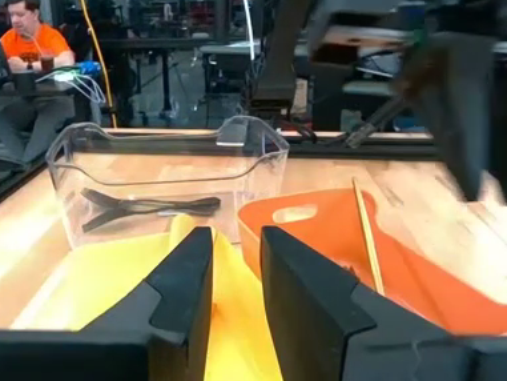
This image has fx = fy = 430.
Query: left shift needed to align gripper with the orange plastic tray @ x=425, y=289?
[a] Yes
[b] No
Result: [b]
Query: From the camera's perspective on the wrist, up or down to point at the orange plastic tray @ x=425, y=289?
[a] up
[b] down
Result: [b]
Query: Give me the depth of the orange plastic tray @ x=425, y=289.
[a] 3.7in
[b] 7.1in
[c] 13.6in
[d] 26.1in
Result: [c]
